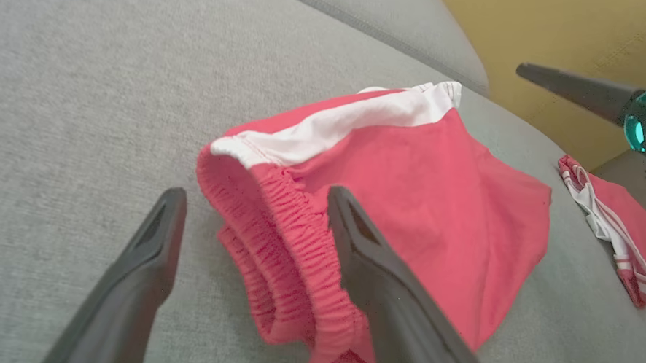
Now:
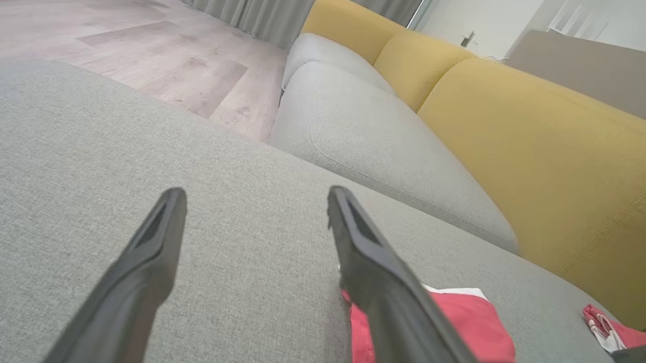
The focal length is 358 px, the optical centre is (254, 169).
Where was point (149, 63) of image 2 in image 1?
out of view
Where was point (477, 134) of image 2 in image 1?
out of view
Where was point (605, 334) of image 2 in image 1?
[579, 187]
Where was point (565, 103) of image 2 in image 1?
out of view
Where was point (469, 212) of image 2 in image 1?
[447, 53]
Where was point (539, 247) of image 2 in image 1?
[509, 92]
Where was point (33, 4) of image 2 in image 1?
out of view
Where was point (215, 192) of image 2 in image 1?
[114, 20]
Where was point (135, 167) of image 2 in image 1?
out of view
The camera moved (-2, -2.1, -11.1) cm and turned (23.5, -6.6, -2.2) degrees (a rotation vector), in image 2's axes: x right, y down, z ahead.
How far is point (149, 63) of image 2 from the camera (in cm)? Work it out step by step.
Match in image 1: out of view, so can't triangulate
Estimated depth: about 173.3 cm
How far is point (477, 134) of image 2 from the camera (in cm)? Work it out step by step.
Match in image 1: out of view, so can't triangulate
Estimated depth: about 117.2 cm
